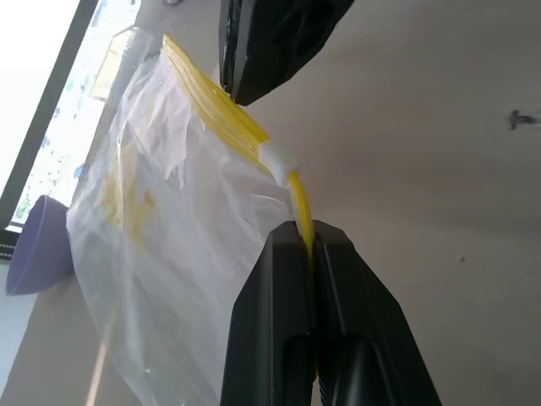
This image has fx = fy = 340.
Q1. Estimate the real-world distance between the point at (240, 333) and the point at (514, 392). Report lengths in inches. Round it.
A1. I'd say 3 inches.

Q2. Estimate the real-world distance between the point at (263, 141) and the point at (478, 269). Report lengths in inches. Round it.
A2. I'd say 3 inches.

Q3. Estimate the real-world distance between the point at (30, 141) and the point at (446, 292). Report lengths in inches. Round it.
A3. I'd say 33 inches.

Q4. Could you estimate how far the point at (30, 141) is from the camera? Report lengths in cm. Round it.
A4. It's roughly 70 centimeters from the lens.

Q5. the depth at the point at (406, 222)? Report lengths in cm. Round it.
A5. The camera is 12 centimeters from the point at (406, 222).

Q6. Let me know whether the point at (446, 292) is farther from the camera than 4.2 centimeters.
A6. yes

